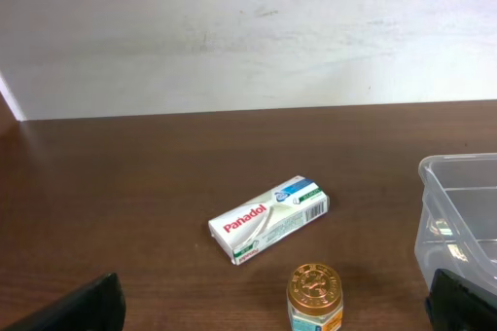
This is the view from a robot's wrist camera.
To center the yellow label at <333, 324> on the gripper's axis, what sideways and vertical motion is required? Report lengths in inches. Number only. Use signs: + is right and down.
1.6, 5.1

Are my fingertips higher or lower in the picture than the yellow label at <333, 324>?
higher

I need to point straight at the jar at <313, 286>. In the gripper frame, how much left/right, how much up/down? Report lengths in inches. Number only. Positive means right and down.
1.0, 3.8

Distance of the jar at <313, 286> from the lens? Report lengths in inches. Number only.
8.8

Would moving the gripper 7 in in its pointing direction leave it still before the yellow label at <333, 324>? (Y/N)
N

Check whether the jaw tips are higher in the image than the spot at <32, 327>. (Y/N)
Y

